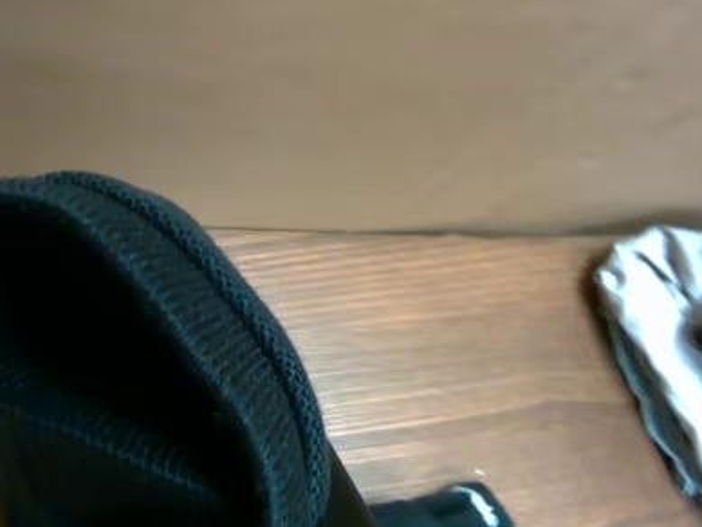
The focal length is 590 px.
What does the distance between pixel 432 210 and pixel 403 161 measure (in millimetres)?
112

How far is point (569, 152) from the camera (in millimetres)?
411

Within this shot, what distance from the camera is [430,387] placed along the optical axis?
0.479 m

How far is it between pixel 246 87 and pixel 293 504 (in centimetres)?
22.6

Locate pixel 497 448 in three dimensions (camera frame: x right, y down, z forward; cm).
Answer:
(11.6, 14.9, 48.8)

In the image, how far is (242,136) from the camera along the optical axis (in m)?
0.308

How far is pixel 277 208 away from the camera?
41.8cm

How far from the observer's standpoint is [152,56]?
0.231 meters

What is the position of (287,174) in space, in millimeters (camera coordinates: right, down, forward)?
(-40, -56, 364)

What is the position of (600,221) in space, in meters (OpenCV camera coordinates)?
(0.241, -0.042, 0.598)

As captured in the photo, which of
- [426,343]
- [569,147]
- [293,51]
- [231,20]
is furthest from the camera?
[426,343]

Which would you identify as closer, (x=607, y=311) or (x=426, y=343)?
(x=426, y=343)

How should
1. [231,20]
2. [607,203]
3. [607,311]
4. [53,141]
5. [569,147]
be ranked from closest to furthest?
[231,20] → [53,141] → [569,147] → [607,203] → [607,311]

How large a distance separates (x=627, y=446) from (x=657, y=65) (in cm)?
36.6

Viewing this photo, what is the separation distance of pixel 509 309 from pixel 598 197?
12.3cm

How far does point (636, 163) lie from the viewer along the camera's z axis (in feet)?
1.496

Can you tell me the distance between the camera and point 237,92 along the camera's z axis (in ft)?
0.875

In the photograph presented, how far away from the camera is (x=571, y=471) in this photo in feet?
1.682

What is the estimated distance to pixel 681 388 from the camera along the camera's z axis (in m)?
0.533

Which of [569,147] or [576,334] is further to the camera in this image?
[576,334]

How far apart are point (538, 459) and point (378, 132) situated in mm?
322

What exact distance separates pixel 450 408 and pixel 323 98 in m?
0.292

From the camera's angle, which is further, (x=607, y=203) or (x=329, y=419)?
(x=607, y=203)
